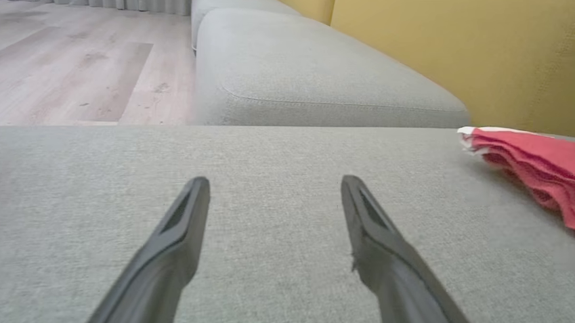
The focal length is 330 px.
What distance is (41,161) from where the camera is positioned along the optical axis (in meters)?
0.248

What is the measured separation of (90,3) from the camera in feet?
9.928

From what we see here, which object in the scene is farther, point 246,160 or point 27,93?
point 27,93

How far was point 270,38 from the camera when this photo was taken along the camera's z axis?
86.9 cm

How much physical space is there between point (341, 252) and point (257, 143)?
0.526 ft

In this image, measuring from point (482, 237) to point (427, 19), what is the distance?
860 mm

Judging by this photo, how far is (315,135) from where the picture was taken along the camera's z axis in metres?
0.376

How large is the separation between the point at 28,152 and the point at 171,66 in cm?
162.6

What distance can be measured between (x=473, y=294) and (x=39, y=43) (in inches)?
90.79

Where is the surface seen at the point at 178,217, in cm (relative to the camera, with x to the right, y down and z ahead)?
(-3.0, 1.6, 9.0)

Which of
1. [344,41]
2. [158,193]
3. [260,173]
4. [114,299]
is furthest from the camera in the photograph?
[344,41]

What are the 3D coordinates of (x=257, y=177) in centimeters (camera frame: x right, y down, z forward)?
(-2.4, 1.3, 26.3)

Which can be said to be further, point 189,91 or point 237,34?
point 189,91

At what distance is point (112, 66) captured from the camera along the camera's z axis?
1.609m

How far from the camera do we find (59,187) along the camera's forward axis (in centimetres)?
22.0

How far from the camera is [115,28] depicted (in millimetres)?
2336

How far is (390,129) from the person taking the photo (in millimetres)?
427

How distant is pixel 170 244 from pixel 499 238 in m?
0.246

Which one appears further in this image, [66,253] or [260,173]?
[260,173]

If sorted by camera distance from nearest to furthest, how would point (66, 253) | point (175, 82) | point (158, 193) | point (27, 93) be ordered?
point (66, 253), point (158, 193), point (27, 93), point (175, 82)

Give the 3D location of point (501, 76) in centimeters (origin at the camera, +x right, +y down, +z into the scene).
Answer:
(45.0, -18.0, 70.6)

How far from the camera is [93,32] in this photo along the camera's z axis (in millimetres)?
2172

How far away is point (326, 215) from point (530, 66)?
2.142 feet
